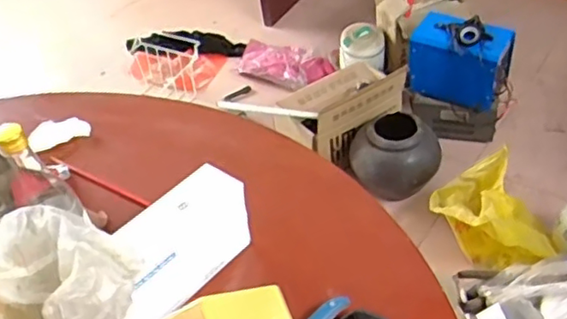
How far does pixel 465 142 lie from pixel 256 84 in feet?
2.62

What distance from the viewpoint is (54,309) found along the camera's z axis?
23.58 inches

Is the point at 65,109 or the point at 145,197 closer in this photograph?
the point at 145,197

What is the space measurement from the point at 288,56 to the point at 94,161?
1417 millimetres

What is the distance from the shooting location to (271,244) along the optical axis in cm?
85.4

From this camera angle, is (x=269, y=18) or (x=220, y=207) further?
(x=269, y=18)

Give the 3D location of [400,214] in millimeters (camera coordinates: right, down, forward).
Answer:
(370, 175, 1883)

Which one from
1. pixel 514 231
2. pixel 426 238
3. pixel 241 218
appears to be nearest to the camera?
pixel 241 218

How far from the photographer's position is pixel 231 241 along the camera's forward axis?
2.709 ft

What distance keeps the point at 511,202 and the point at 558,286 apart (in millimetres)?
235

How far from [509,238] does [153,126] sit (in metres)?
0.91

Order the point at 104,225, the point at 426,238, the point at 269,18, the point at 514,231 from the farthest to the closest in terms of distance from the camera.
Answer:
the point at 269,18, the point at 426,238, the point at 514,231, the point at 104,225

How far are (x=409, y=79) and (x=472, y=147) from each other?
326mm

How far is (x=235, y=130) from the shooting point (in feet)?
3.27

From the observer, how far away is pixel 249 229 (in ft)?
2.79

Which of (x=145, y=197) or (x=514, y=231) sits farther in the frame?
(x=514, y=231)

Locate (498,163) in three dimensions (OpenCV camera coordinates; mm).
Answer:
(595, 10, 1623)

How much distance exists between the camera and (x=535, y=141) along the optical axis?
2.01 metres

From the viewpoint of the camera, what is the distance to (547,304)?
1.41m

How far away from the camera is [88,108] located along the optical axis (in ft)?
3.75

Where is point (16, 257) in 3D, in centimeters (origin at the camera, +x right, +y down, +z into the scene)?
(-27.2, 10.2, 65.7)

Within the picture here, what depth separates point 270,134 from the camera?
993mm

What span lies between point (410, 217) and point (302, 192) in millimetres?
1040
